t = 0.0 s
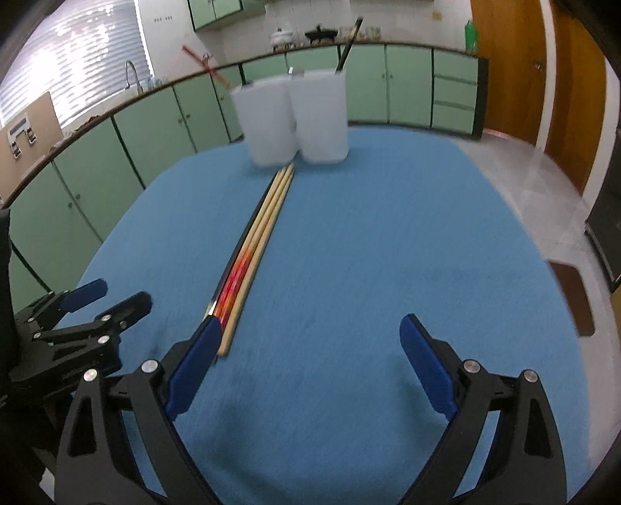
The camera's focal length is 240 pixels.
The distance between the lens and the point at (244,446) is 98 mm.
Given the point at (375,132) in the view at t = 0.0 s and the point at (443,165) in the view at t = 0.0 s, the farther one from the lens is the point at (375,132) in the view at t = 0.0 s.
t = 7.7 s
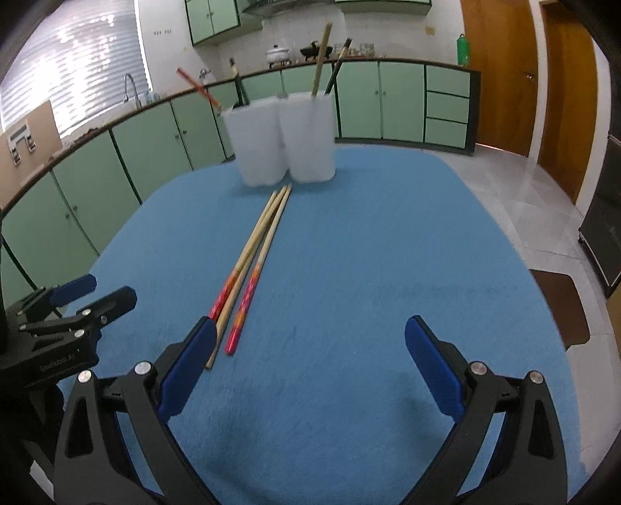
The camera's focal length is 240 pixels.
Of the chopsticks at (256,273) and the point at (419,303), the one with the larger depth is the chopsticks at (256,273).
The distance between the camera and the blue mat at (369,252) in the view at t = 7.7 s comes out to 214 mm.
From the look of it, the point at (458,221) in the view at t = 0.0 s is 195 mm from the camera.
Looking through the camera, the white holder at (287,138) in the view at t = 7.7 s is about 288 mm away.
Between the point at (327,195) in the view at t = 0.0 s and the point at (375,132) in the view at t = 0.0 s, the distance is 211 mm.
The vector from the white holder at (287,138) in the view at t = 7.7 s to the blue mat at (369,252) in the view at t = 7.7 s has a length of 188 mm.
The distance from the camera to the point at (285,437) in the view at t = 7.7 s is 111 mm.
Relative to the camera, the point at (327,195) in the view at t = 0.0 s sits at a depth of 245 mm.
